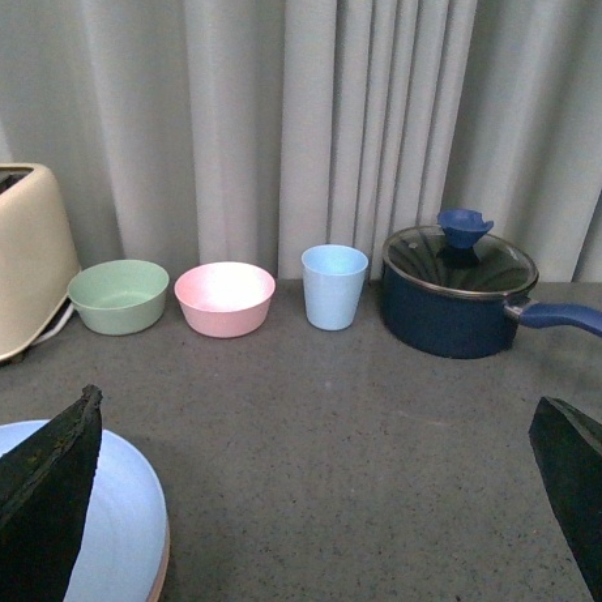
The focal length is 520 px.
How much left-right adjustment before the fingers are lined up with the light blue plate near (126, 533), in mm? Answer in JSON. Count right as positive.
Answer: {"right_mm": -109}
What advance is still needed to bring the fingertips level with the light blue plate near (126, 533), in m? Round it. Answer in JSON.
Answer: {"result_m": 0.15}
